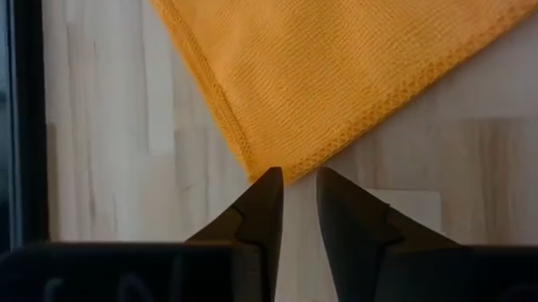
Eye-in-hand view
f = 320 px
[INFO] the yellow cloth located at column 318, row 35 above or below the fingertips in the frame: above
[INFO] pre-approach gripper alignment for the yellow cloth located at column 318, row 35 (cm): right: 0.7, up: 4.8
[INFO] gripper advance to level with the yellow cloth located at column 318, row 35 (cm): 3.9
